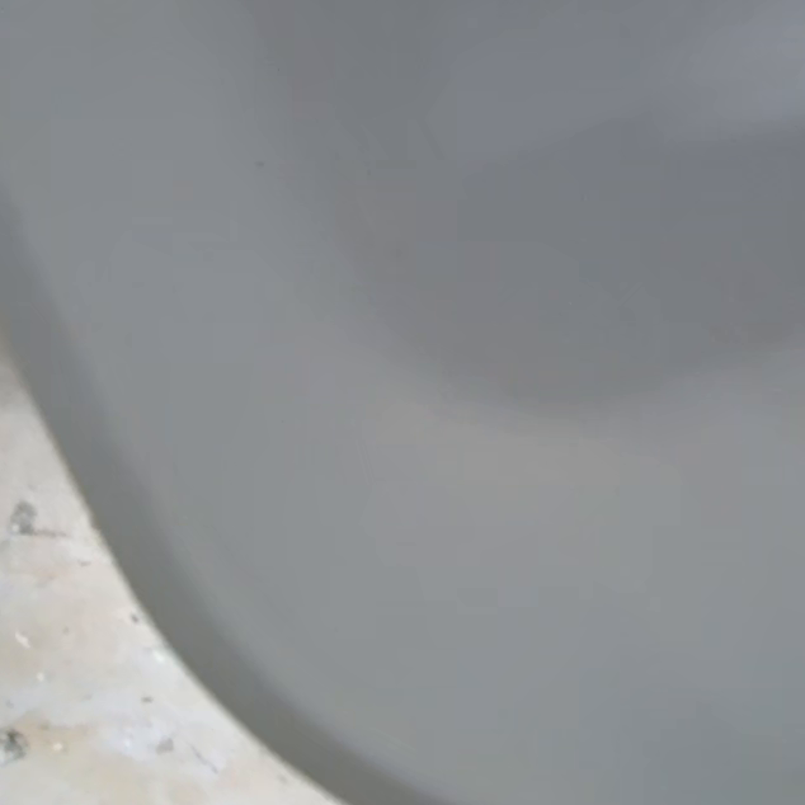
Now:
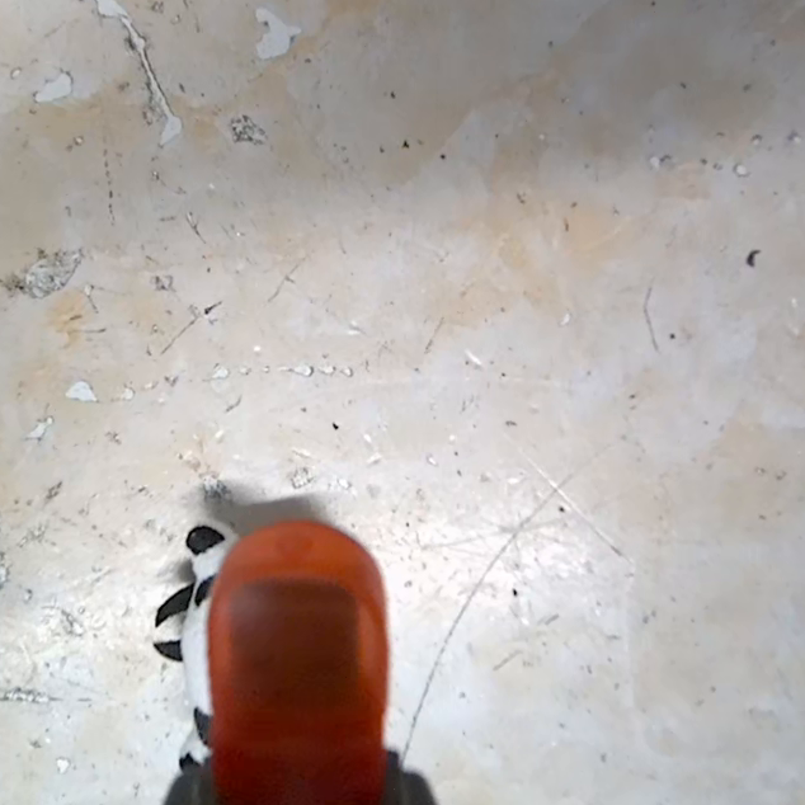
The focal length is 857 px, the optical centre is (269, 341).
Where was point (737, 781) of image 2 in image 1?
out of view
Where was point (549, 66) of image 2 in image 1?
out of view
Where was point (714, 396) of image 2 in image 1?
out of view
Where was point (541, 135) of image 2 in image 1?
out of view
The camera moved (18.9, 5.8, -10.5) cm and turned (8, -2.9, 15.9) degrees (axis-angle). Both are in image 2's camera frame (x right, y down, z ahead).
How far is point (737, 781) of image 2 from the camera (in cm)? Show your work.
In image 1: out of view, so can't triangulate
Estimated depth ≈ 23.9 cm
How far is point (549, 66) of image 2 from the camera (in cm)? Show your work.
In image 1: out of view, so can't triangulate
Estimated depth ≈ 21.4 cm
